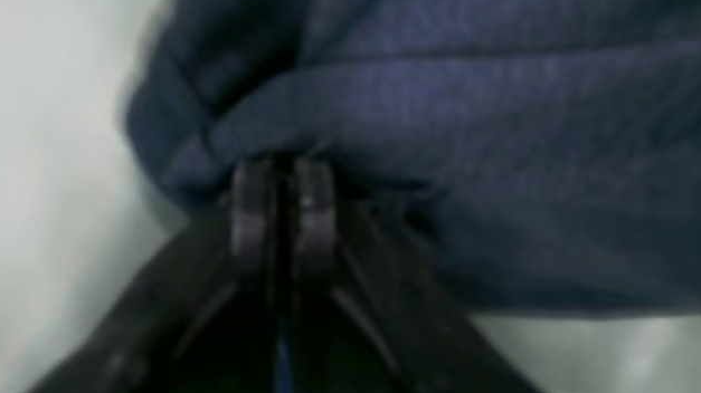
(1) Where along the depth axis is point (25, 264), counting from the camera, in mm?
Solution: 138 millimeters
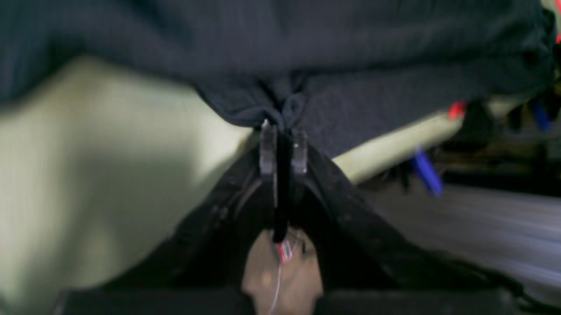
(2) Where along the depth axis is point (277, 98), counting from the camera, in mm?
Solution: 127 millimeters
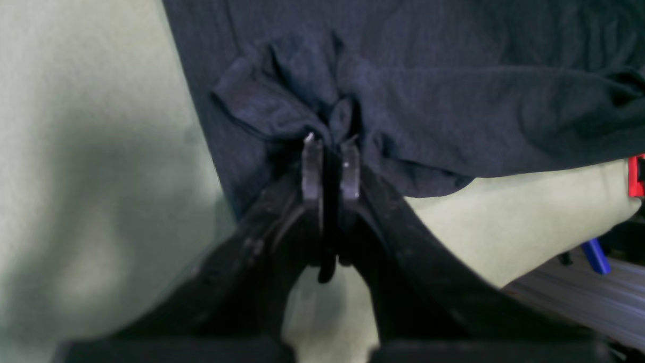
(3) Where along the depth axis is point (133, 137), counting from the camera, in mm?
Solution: 108 millimeters
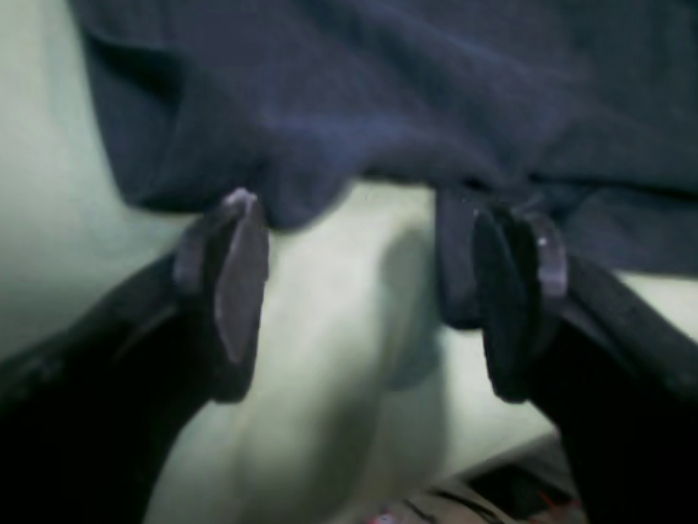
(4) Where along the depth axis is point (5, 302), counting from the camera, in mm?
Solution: 102 millimeters
